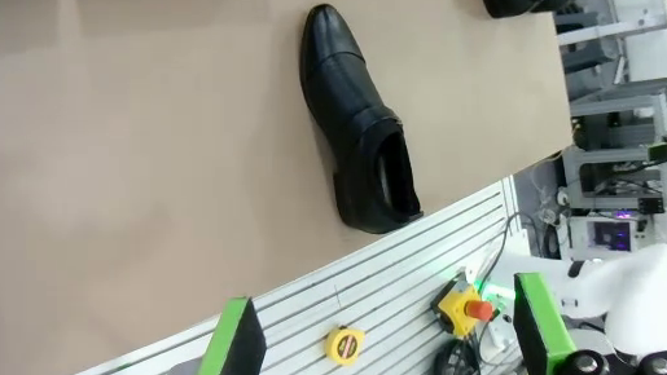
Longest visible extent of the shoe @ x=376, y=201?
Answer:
My estimate is 27.0 centimetres.
